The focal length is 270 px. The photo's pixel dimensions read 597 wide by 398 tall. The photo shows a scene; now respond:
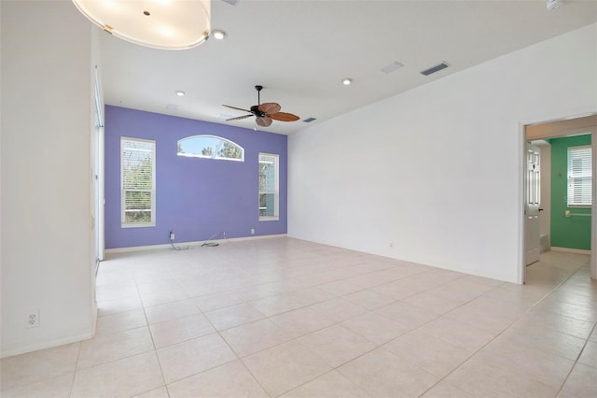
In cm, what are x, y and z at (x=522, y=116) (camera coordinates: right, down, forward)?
(314, -116, 375)

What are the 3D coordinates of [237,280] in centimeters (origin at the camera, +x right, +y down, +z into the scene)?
(-92, 122, 402)

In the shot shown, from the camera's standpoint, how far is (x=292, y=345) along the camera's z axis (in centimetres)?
224

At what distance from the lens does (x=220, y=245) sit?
7.04 metres

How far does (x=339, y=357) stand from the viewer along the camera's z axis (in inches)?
81.0

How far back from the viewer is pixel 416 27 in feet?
10.6

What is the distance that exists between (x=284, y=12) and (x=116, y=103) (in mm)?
4742

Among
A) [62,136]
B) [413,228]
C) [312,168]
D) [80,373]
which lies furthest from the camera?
[312,168]

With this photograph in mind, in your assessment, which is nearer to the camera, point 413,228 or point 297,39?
point 297,39

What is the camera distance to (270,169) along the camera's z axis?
8.55 metres

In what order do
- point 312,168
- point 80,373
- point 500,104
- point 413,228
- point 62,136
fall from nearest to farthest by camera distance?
point 80,373 < point 62,136 < point 500,104 < point 413,228 < point 312,168

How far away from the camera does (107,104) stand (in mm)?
5883

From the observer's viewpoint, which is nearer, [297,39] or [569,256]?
[297,39]

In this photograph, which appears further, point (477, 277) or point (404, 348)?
point (477, 277)

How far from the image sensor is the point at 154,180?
21.3 ft

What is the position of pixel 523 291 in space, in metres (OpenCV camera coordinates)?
(2.94, 1.20, 3.50)

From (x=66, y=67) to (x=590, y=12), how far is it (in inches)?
210

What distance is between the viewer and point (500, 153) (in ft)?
13.0

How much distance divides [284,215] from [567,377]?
7218 mm

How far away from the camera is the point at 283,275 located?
14.1 ft

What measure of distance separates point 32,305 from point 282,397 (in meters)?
2.09

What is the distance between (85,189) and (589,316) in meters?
5.05

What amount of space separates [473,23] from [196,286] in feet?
15.9
